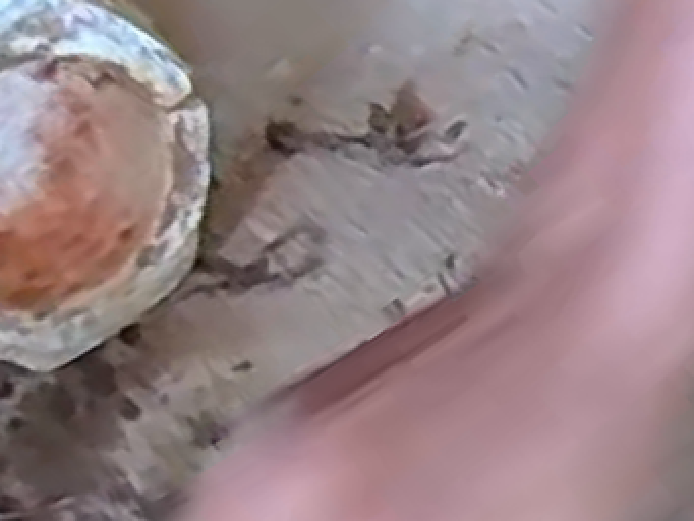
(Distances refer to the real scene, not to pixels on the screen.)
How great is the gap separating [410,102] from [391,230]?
12.2cm

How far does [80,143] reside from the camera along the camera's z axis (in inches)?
35.41

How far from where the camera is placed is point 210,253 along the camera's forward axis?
87.1 centimetres

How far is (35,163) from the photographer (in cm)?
91.1

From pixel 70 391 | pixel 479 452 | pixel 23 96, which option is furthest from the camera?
pixel 23 96

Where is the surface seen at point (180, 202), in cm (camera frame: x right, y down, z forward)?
(-9.3, -3.3, 81.4)

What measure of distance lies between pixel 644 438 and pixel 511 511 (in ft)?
0.13

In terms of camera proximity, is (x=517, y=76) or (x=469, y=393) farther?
(x=517, y=76)

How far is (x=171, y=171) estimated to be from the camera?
2.632ft

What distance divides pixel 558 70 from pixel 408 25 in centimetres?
12.0

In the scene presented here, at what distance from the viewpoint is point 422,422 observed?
1.020 feet

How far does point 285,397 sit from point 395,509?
4.3 centimetres

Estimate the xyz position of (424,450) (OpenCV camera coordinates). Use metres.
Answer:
(0.017, 0.041, 0.307)

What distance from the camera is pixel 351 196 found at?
0.89m

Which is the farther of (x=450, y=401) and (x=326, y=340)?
(x=326, y=340)

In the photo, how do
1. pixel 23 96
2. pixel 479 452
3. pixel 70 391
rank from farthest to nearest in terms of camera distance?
pixel 23 96 > pixel 70 391 > pixel 479 452

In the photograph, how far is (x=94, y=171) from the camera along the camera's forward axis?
88.8cm

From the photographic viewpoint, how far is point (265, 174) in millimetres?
921

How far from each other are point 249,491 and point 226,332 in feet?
1.68

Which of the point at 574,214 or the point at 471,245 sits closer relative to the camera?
the point at 574,214

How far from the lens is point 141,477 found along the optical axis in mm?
778

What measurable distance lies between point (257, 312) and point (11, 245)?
16.6 centimetres

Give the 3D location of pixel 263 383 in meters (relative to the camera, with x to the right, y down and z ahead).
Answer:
(-0.047, 0.070, 0.817)
